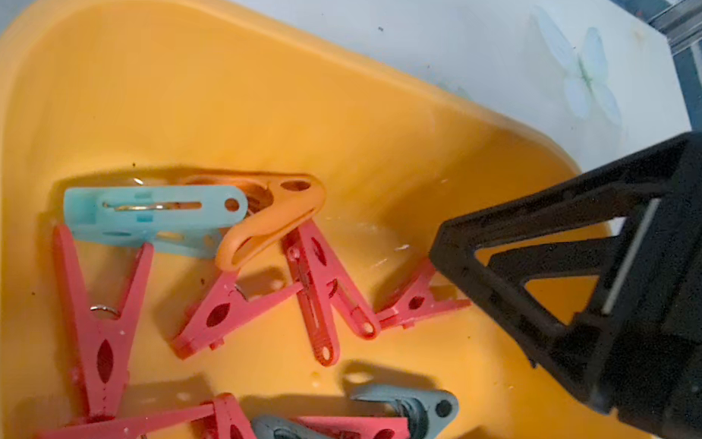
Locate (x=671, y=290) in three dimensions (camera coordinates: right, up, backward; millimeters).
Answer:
(74, -18, -136)

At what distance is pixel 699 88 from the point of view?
0.668m

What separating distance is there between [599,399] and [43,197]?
166 mm

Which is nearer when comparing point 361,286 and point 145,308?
point 145,308

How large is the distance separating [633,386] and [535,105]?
0.949 feet

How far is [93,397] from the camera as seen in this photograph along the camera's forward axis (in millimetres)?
131

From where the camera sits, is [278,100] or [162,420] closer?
[162,420]

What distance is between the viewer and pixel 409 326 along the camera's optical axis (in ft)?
0.749

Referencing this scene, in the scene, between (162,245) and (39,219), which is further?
(162,245)

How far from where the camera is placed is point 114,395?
13.5 centimetres

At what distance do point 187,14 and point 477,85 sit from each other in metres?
0.249

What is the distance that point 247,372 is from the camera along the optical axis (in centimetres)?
17.4

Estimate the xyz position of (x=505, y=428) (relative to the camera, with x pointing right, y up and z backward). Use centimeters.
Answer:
(6.9, -9.0, -23.4)

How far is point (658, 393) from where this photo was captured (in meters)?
0.129

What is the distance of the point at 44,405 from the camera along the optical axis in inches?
5.00

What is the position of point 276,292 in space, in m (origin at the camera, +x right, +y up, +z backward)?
(-0.029, -0.026, -0.191)

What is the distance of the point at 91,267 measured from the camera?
0.499 feet

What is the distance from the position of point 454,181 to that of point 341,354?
0.081 meters

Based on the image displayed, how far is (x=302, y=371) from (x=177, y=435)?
56 mm

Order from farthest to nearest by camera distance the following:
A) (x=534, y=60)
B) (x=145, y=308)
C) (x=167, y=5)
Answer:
(x=534, y=60) → (x=145, y=308) → (x=167, y=5)

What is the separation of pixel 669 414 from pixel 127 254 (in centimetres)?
15.4

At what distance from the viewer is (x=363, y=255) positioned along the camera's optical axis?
0.229 meters

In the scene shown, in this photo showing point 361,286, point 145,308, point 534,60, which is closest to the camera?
point 145,308
